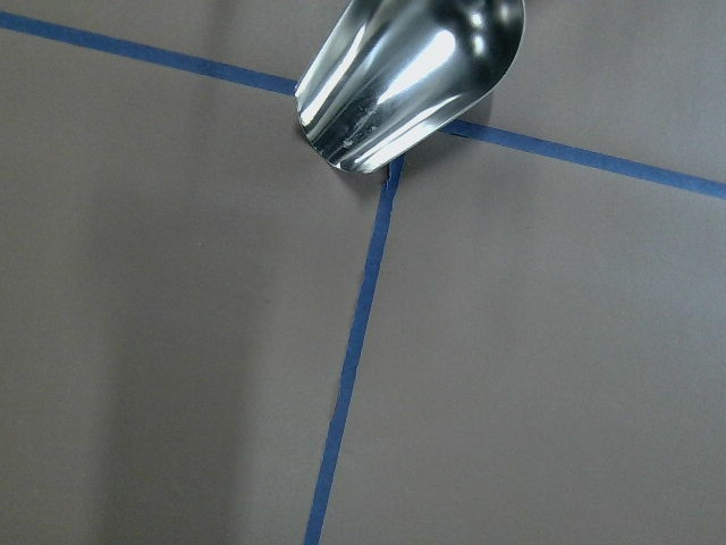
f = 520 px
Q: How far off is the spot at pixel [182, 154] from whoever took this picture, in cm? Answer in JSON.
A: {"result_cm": 34}
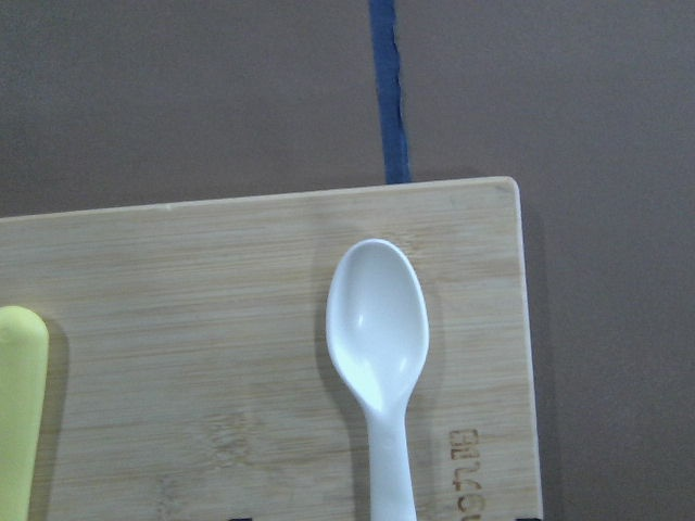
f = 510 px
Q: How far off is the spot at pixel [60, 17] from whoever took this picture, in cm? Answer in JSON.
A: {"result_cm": 19}
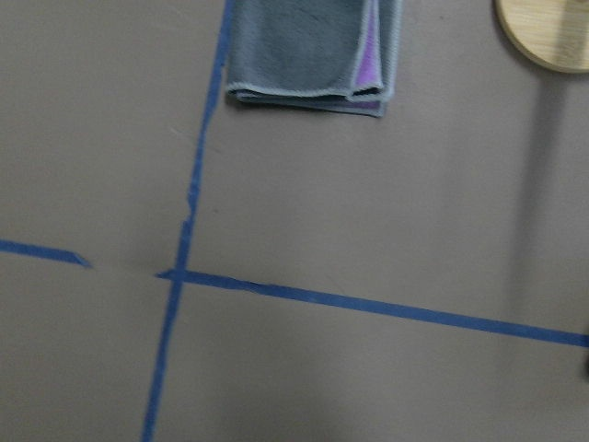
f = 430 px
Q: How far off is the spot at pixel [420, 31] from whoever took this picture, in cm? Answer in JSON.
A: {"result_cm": 35}
